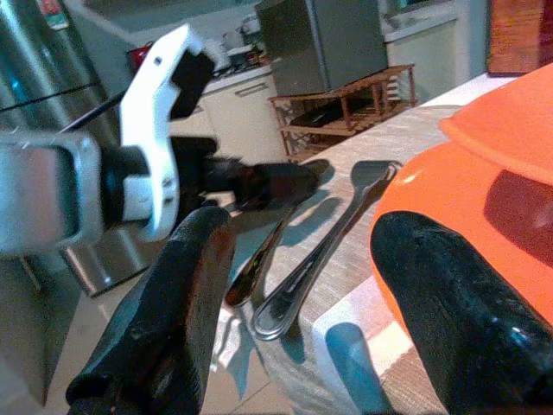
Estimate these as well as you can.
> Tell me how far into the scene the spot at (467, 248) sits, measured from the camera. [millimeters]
73
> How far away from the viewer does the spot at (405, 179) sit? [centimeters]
21
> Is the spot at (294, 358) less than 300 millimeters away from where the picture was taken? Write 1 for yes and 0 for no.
1
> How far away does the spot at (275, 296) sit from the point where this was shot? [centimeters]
18
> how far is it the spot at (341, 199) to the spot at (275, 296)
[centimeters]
10
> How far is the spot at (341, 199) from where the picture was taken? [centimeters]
26
